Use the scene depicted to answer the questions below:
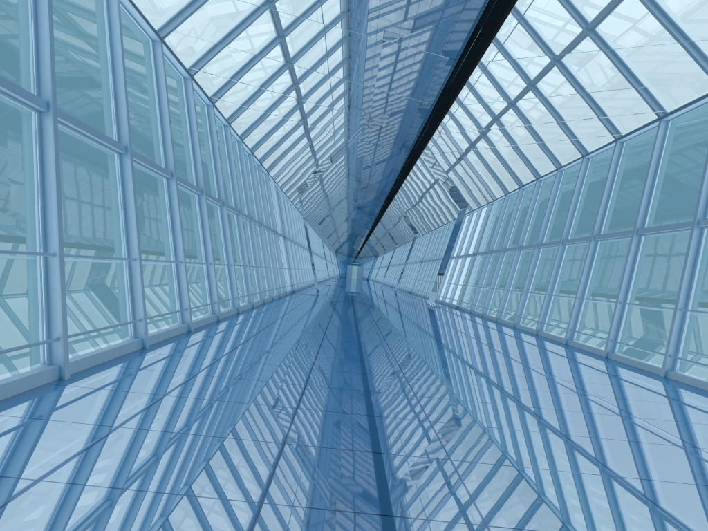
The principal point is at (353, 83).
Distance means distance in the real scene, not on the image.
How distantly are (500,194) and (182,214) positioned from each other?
41.8ft

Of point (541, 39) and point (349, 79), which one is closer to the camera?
point (541, 39)

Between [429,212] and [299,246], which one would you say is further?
[429,212]

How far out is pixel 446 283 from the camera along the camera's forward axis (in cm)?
2439

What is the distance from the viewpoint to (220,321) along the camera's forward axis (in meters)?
10.2

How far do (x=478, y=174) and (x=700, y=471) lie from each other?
12.9m

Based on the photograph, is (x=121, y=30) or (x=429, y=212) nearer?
(x=121, y=30)

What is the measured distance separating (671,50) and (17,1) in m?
45.0

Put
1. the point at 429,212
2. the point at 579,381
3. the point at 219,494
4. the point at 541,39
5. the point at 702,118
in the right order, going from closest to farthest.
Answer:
1. the point at 219,494
2. the point at 541,39
3. the point at 579,381
4. the point at 429,212
5. the point at 702,118

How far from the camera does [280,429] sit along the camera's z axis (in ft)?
12.6

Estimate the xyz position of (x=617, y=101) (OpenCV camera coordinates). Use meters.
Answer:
(4.41, 0.30, 9.80)

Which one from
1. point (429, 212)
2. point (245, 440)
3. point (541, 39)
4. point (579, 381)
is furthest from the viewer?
point (429, 212)

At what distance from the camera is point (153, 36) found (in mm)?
9693

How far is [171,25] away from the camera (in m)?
8.99

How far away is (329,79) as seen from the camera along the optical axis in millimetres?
9242

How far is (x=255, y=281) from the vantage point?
24724mm

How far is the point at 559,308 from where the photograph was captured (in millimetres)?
28109

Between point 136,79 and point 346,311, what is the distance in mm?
22689

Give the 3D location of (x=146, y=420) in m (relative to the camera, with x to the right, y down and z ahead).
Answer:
(-1.33, 2.17, 3.76)

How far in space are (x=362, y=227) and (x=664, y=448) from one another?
31.8 m

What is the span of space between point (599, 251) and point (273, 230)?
17.8m

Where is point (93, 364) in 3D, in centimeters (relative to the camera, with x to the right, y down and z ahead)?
(-237, 257, 534)

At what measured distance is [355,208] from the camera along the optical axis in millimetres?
26217
